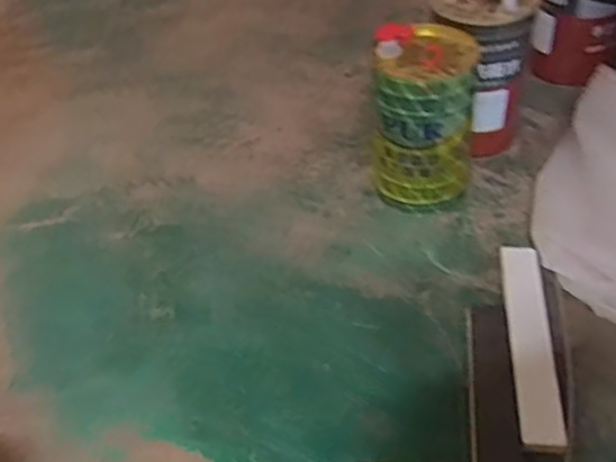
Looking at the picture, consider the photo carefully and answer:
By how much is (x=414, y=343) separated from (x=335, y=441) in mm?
301

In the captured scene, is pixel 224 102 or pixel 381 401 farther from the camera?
pixel 224 102

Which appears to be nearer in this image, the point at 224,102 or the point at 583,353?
the point at 583,353

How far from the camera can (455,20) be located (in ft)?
6.269

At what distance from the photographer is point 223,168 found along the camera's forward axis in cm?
219.6

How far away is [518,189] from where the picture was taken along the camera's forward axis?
6.547 feet

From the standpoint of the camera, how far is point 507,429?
1.440 meters

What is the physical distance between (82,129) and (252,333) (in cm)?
107.0

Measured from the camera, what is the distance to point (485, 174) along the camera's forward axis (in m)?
2.109

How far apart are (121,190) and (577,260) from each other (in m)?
1.377

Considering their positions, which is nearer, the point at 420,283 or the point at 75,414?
the point at 75,414

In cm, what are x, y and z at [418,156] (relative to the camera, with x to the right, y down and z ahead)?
(30.2, -20.0, 180.2)

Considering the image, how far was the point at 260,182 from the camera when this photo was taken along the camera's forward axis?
209.1cm

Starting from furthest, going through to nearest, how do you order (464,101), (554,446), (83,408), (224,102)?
1. (224,102)
2. (464,101)
3. (83,408)
4. (554,446)

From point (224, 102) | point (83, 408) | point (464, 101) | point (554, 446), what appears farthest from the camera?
point (224, 102)

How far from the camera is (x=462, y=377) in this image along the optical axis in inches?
60.02

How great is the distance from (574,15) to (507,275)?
1.076 m

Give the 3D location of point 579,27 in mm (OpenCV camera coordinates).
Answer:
(947, -707, 2306)

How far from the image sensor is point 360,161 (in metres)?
2.273

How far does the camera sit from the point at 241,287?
1769 millimetres

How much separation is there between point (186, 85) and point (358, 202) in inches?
33.10

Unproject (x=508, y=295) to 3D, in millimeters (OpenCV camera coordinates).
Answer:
(515, 164, 1695)

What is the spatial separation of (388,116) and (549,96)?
823 millimetres
